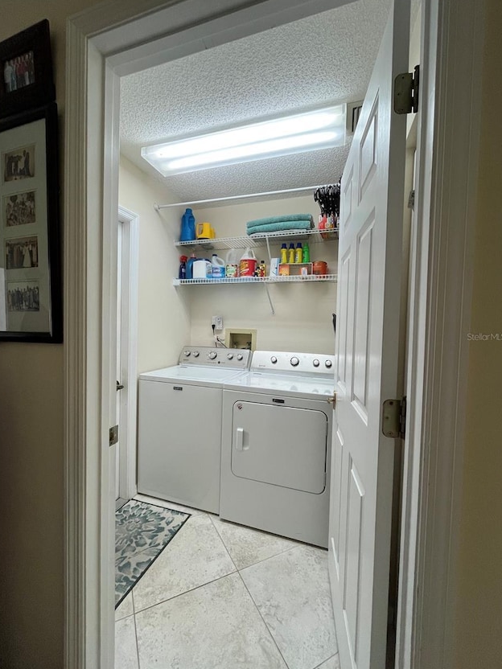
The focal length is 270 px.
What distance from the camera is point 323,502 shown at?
1656mm

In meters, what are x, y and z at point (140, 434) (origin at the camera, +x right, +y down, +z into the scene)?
(-0.88, 0.80, 2.17)

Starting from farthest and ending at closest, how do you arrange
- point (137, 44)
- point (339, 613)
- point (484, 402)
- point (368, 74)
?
point (368, 74)
point (339, 613)
point (137, 44)
point (484, 402)

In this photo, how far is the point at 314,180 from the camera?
2250mm

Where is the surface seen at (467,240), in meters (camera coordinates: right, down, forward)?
(0.40, -0.17, 0.51)

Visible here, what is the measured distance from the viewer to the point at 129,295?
2.11 metres

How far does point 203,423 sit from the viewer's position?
194cm

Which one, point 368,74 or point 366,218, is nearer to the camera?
point 366,218

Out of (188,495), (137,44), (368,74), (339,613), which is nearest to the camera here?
(137,44)

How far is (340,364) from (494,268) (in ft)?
2.84

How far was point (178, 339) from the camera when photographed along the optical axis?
2622mm

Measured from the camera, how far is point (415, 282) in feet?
1.90

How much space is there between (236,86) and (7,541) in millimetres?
2154

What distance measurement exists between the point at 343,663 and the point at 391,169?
5.45ft

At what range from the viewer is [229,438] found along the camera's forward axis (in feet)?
6.10

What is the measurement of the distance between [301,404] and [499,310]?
4.24 ft

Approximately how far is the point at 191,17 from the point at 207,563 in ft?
7.50

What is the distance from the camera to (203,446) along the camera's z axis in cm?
195

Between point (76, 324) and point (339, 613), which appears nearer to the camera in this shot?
point (76, 324)

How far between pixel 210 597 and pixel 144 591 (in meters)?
0.34

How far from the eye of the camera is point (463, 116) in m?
0.50

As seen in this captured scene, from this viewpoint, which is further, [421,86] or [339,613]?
[339,613]

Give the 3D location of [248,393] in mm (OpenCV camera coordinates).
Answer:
(-14, 394, 1817)
